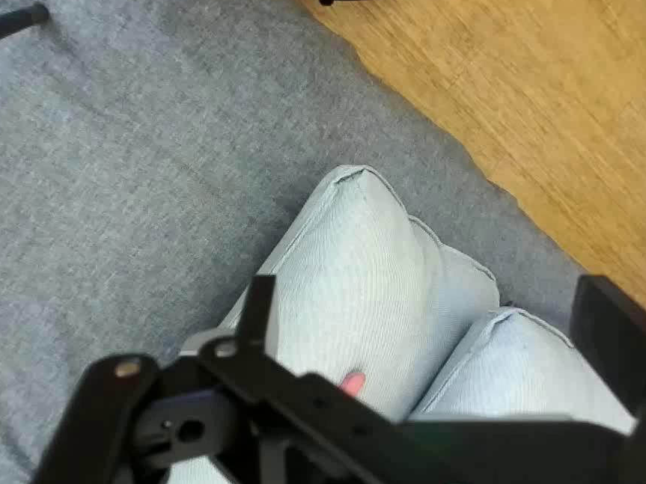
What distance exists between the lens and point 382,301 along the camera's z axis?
863 millimetres

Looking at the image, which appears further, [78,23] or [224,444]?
[78,23]

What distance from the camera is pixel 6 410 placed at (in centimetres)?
76.9

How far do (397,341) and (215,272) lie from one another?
0.31 m

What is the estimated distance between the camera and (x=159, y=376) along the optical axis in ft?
0.36

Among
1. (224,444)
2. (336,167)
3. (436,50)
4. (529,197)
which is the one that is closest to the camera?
(224,444)

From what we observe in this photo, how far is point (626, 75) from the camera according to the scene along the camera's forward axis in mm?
1246

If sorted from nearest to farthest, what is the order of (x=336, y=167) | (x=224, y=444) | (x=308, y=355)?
(x=224, y=444)
(x=308, y=355)
(x=336, y=167)

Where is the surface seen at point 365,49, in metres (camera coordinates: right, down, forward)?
(0.082, -0.372, 1.057)

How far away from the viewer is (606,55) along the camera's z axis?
121.6 cm

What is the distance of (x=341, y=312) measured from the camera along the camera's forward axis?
0.83m

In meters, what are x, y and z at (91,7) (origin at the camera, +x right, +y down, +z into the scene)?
(-0.294, -0.299, 0.697)

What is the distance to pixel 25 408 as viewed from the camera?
0.78 m

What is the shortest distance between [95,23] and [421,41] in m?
0.63

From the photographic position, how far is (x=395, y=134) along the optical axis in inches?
41.17

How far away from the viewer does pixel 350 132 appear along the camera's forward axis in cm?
98.3

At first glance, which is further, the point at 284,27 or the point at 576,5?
the point at 576,5

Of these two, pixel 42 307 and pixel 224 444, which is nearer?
pixel 224 444

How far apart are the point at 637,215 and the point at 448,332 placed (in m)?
0.71

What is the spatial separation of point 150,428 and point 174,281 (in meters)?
0.72

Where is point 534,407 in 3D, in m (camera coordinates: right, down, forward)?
(0.340, 0.267, 0.886)

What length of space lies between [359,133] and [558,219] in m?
0.60

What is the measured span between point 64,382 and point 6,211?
0.26 m
